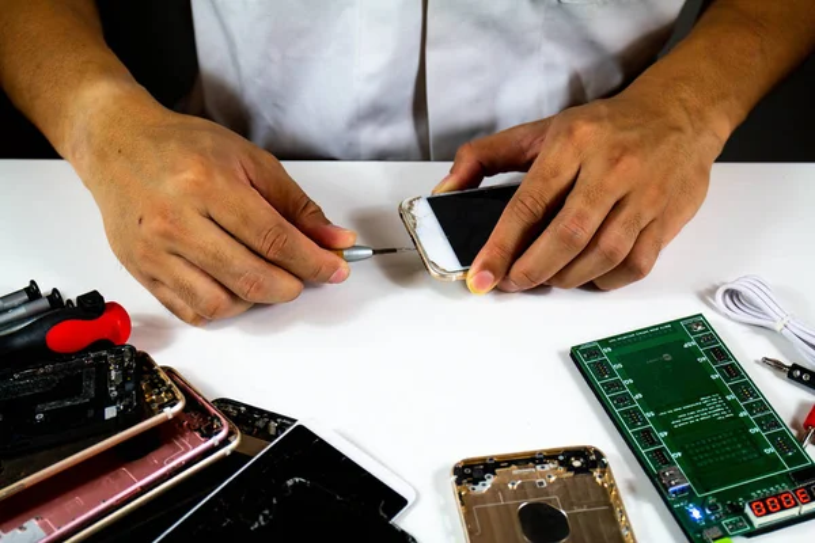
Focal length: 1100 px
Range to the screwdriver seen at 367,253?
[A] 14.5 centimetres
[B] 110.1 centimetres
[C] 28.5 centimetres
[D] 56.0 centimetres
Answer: D
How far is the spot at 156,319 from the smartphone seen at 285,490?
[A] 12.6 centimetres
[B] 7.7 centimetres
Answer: A
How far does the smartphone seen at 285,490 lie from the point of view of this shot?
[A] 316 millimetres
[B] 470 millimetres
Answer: B
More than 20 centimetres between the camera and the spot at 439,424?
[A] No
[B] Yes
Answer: B
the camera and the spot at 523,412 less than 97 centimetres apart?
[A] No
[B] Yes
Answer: B
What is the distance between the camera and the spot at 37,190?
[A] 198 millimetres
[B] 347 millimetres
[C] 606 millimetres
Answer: C
